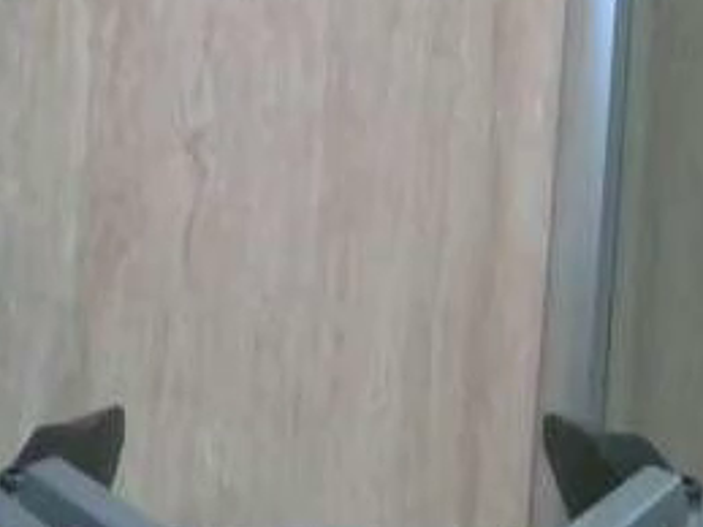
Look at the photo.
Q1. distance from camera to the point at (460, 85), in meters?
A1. 0.587 meters

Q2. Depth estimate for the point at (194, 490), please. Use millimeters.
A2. 454 millimeters

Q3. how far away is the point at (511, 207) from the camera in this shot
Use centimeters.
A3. 63.6 centimeters

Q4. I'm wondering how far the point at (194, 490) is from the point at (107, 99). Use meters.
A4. 0.156 meters

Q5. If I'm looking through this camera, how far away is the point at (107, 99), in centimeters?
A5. 40.2 centimeters

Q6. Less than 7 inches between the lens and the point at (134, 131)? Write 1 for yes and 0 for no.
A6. 0

